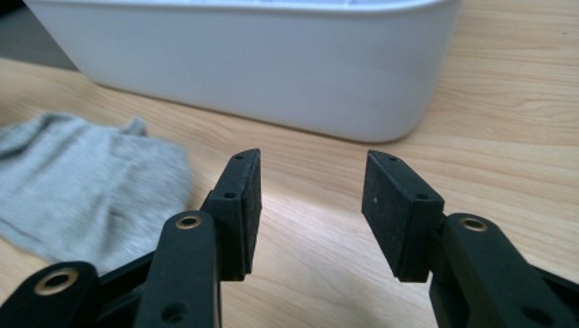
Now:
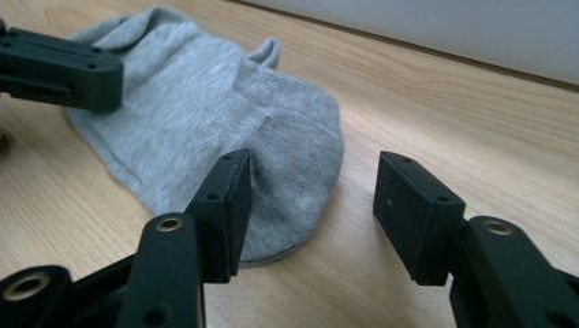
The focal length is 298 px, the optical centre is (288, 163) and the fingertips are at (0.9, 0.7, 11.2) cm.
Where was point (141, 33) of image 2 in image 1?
[34, 134]
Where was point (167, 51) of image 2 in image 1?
[58, 143]
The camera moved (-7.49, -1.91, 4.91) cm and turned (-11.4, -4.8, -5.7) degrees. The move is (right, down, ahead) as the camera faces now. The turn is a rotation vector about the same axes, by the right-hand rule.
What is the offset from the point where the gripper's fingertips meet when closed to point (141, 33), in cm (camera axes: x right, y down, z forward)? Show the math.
Same point in image 1: (34, 134)
Lens distortion: small
With the camera's turn undone = (34, 134) rotated by (11.4, 4.8, 5.7) degrees = (71, 52)
Parallax in x = 71 - 141 = -70 px
Pixels from centre = 71 - 288 = -217 px
Depth = (focal length × move right - pixels from centre × move ahead) / parallax = (298 × (-7.49) - (-217) × 4.91) / (-70) = (-2232.02 - (-1065.47)) / (-70) = -1166.55 / (-70) = 16.7 cm
Right of the camera = (x - centre x) × depth / focal length = (141 - 288) × 16.7 / 298 = -8.2 cm
Down from the camera = (y - centre y) × depth / focal length = (33 - 163) × 16.7 / 298 = -7.3 cm
From the fingertips = (right, down, depth) - fingertips = (-8.2, -7.3, 16.7) - (0.9, 0.7, 11.2) = (-9.1, -8.0, 5.5) cm
Is that point where the fingertips would close? no
